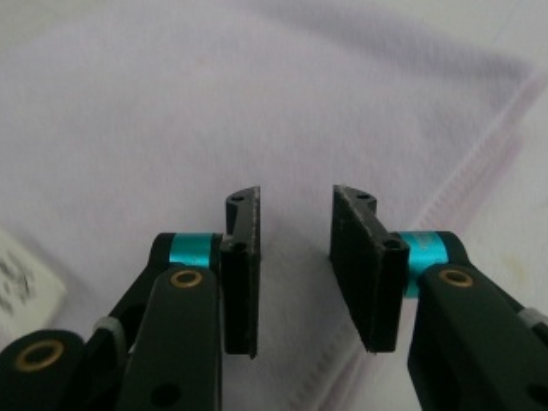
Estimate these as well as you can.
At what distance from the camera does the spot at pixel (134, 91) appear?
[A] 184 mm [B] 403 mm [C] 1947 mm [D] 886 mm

[A] 184 mm

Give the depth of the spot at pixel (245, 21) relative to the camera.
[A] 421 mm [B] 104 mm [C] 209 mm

[C] 209 mm

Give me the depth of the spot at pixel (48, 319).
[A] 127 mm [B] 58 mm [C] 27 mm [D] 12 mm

[A] 127 mm

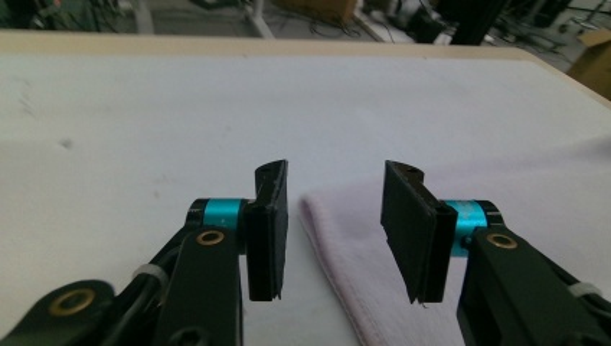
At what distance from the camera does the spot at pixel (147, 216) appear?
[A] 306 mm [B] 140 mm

[B] 140 mm

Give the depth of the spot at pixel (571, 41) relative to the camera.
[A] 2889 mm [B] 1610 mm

[A] 2889 mm

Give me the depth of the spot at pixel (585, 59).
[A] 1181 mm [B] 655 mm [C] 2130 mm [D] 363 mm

[C] 2130 mm

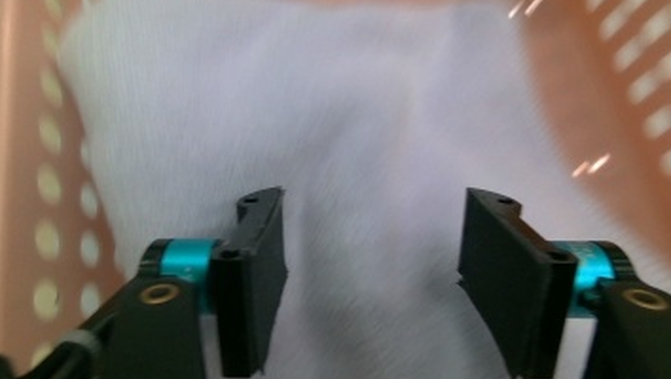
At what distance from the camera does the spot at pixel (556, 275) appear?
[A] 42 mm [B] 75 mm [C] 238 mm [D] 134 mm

[B] 75 mm

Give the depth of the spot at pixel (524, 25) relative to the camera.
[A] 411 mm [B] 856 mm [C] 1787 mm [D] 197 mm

[D] 197 mm

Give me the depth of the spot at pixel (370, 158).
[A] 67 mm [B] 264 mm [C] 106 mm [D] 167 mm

[D] 167 mm

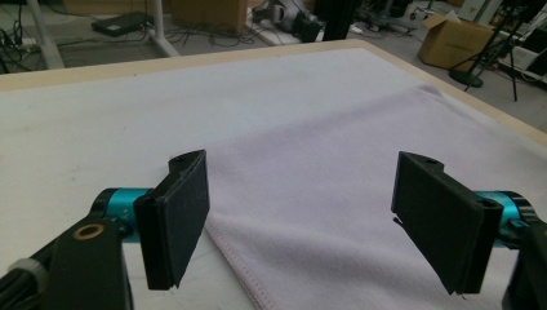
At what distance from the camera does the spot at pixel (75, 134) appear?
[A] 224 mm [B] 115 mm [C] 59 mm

[A] 224 mm

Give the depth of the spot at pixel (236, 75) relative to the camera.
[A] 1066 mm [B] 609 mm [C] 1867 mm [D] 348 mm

[D] 348 mm

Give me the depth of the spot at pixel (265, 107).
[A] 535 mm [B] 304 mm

[B] 304 mm

